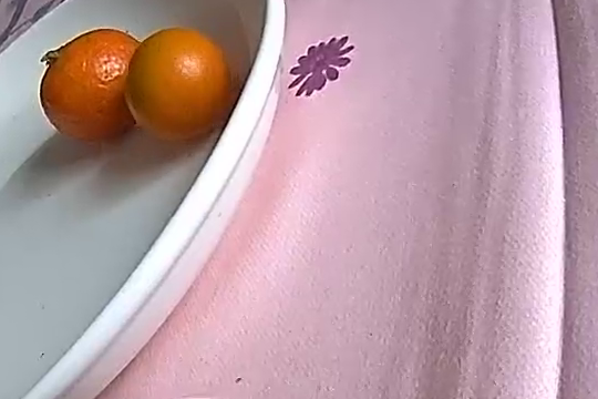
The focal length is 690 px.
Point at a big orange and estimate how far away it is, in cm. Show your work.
Location: (177, 83)
Endpoints: (179, 28), (179, 140)
Apparent size = 140 − 28 = 112 px
Actual size ≈ 3.6 cm
Distance = focal length × actual size ÷ apparent size = 690 × 3.6 ÷ 112 = 22.2 cm
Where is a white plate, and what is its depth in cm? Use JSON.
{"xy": [23, 258], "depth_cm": 26.5}
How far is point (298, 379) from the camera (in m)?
0.159
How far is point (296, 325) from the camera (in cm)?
16.8
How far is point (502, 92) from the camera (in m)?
0.159
